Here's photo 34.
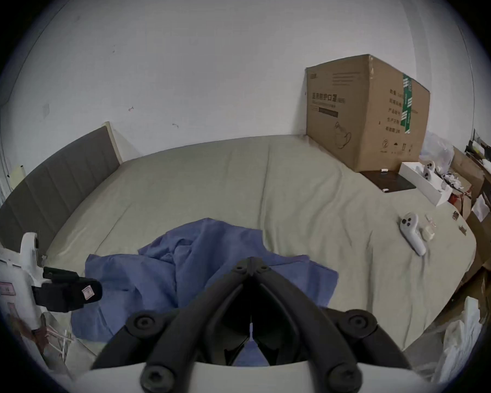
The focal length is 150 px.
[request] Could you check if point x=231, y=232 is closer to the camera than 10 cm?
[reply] no
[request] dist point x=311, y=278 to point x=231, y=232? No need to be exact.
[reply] about 18 cm
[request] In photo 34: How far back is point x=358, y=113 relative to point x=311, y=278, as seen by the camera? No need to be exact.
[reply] about 23 cm
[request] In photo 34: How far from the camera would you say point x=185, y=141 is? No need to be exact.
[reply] about 101 cm
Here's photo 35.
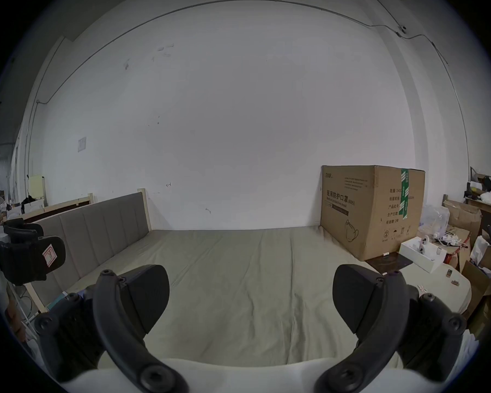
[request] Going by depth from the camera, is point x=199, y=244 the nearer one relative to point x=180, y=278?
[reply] no
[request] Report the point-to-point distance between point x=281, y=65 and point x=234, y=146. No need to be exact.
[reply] about 82 cm
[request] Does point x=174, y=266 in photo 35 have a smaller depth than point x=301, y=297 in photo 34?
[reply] no
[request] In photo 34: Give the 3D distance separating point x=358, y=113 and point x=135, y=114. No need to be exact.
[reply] about 133 cm
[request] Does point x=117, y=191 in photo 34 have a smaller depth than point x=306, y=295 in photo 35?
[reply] no
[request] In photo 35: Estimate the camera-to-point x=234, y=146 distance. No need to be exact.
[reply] about 112 cm
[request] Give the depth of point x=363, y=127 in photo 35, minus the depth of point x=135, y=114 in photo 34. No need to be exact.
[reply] 18 cm
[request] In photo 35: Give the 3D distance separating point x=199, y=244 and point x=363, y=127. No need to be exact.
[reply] about 161 cm
